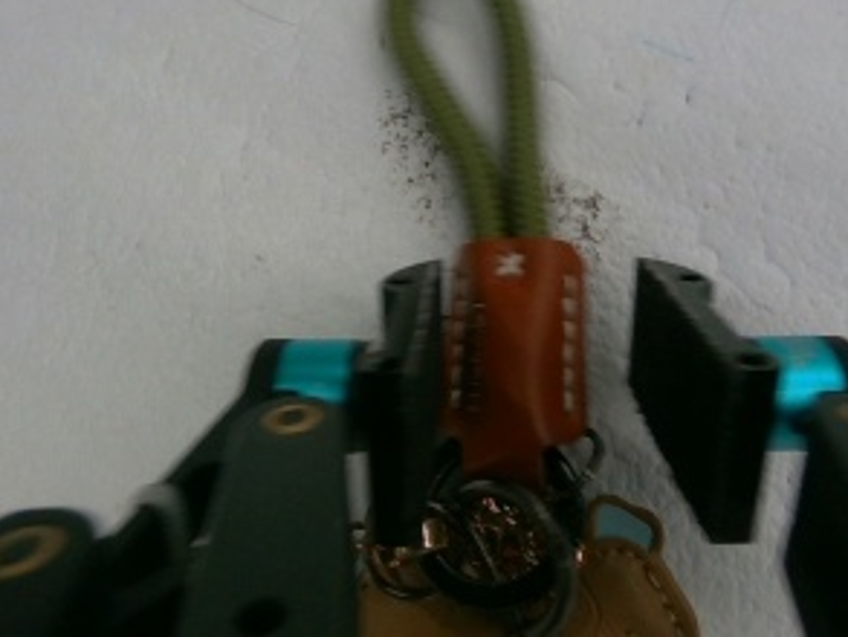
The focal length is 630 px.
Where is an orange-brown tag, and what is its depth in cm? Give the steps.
Location: (513, 337)
Edge pixels: (515, 238), (515, 479)
Size in pixels = 479 - 238 = 241 px
True size ~ 3.4 cm
Distance = focal length * true size / size in pixels = 630 * 3.4 / 241 = 8.9 cm
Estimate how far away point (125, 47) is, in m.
0.135
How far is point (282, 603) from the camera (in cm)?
4.5
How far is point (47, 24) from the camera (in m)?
0.138
